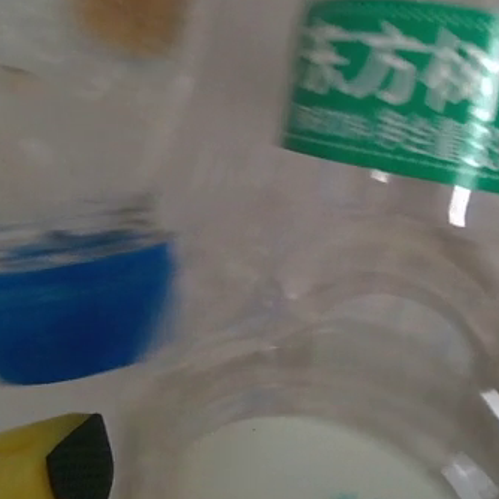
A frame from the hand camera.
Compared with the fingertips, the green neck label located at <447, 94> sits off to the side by 1.1cm right.
